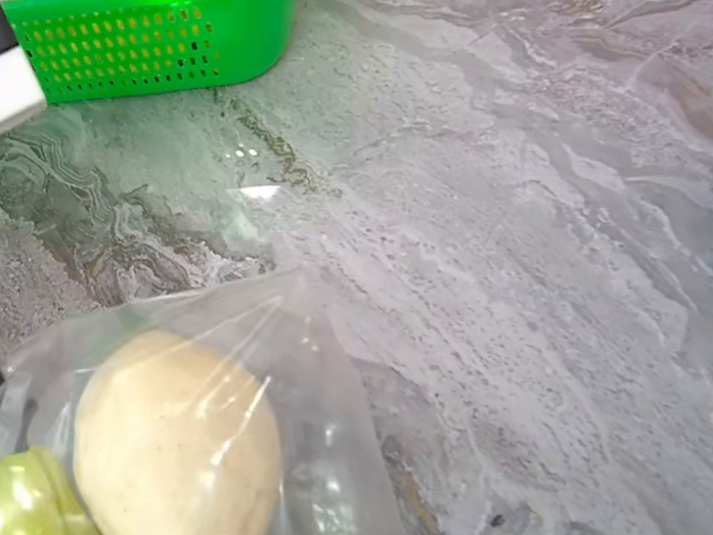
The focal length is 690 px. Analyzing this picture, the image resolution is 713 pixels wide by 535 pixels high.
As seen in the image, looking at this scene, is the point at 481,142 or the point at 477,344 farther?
the point at 481,142

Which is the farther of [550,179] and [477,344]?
[550,179]

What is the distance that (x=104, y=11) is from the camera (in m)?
0.34

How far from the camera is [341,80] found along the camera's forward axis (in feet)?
1.38

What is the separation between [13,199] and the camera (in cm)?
38.1

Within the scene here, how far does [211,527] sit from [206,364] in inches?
1.95

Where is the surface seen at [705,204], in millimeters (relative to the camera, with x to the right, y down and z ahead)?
(138, -27, 363)

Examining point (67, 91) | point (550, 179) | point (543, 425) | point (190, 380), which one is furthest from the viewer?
point (67, 91)

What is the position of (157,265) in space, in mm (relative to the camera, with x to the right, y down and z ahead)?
(-102, 0, 352)

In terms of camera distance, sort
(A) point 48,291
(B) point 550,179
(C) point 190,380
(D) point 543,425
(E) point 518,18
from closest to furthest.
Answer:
1. (C) point 190,380
2. (D) point 543,425
3. (A) point 48,291
4. (B) point 550,179
5. (E) point 518,18

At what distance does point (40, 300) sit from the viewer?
34.2 centimetres

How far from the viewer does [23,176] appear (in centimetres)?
39.1

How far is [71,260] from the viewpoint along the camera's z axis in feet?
1.17

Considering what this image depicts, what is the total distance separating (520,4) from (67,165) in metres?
0.28

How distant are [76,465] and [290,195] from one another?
191mm

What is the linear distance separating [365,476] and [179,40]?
0.753ft

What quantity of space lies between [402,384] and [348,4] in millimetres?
245

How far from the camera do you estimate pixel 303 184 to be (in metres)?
0.38

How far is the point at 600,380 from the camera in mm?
319

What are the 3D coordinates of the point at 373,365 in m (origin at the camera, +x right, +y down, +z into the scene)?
(0.004, 0.039, 0.323)

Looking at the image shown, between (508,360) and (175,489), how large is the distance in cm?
16.2

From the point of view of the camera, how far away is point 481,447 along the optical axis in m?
0.30

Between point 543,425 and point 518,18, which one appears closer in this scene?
point 543,425
